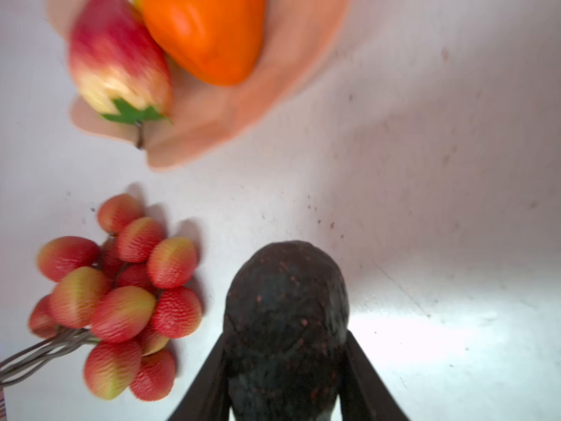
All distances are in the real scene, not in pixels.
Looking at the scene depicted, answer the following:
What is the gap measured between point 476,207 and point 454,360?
3.35 inches

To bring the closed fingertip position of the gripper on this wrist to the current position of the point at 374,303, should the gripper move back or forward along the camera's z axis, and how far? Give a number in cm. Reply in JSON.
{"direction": "forward", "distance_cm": 6.2}

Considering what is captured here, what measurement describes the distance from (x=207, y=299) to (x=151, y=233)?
7.5 centimetres

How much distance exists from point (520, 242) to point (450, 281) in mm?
39

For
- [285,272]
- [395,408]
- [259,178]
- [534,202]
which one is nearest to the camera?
[395,408]

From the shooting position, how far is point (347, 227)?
16.4cm

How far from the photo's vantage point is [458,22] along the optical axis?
0.443 ft

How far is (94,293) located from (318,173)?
18.9cm

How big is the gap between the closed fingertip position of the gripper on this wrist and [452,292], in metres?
0.111

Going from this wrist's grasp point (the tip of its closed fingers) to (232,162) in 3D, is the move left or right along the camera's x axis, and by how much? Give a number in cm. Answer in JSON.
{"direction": "left", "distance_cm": 4.1}

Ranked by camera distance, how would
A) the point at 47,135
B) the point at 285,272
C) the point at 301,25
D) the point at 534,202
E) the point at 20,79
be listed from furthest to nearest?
the point at 20,79
the point at 47,135
the point at 301,25
the point at 534,202
the point at 285,272

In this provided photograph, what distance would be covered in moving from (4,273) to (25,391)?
0.591ft

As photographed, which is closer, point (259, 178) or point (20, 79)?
point (259, 178)

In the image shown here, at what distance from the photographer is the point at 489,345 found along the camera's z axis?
131 millimetres

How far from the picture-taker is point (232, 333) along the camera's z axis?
0.078 metres

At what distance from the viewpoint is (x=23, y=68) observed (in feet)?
1.183

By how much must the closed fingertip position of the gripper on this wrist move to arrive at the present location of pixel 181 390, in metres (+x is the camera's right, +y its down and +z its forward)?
(-0.096, 0.114, 0.137)

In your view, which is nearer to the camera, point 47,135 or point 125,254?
point 125,254

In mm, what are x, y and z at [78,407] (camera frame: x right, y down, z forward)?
(-264, 241, 311)

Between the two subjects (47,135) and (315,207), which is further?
(47,135)

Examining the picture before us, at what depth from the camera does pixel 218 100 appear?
186mm

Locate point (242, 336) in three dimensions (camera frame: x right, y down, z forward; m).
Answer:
(-0.012, 0.037, 0.075)

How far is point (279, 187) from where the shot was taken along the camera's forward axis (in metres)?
0.185

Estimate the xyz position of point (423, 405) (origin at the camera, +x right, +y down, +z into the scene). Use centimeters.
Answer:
(8.9, 11.3, 14.5)

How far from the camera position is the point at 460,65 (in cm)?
13.5

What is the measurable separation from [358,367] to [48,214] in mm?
441

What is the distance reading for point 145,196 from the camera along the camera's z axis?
24.9 centimetres
